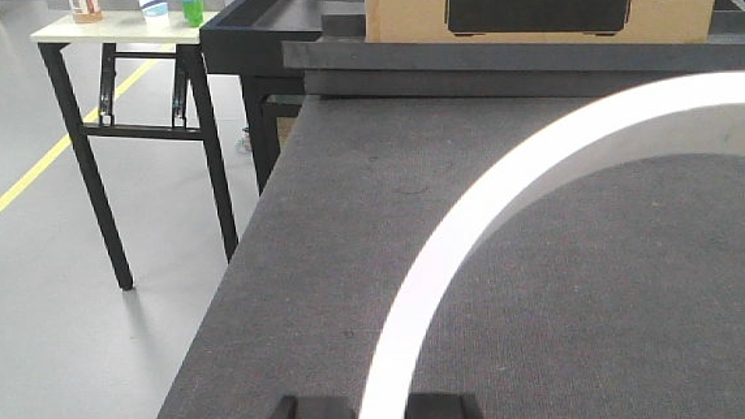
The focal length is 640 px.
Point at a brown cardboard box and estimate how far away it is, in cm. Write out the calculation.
Location: (413, 7)
Edges: (366, 7), (711, 7)
Apparent size = 711 - 366 = 345 px
True size ≈ 46.9 cm
Distance from the camera = focal length * true size / apparent size = 640 * 46.9 / 345 = 87.0 cm
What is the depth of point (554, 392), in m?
0.47
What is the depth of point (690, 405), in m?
0.45
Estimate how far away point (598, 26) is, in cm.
91.5
